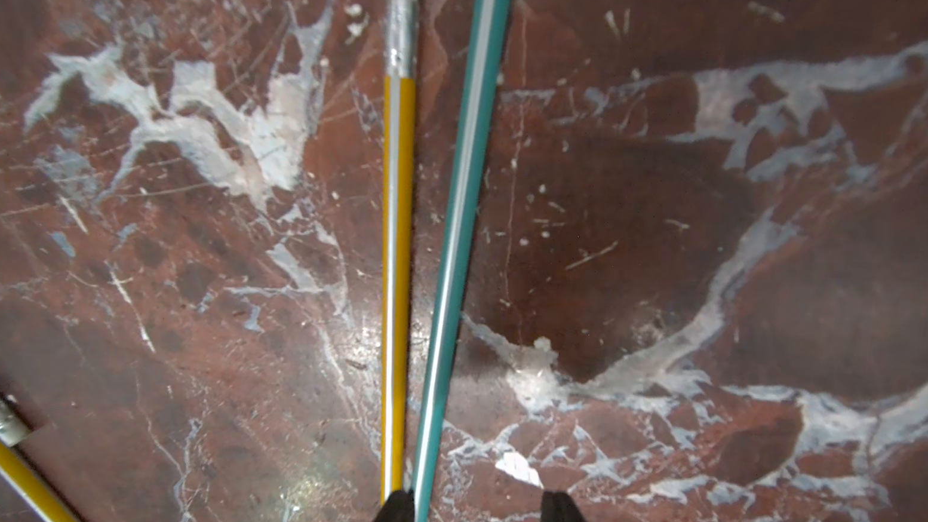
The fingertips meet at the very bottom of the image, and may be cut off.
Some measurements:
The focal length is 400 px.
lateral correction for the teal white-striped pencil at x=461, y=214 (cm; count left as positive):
0.5
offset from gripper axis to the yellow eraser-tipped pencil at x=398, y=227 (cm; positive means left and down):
(2.1, -5.2)
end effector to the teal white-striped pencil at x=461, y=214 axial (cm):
3.5
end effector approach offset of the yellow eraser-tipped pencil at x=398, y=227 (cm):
3.6
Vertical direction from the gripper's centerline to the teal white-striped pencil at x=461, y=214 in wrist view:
up
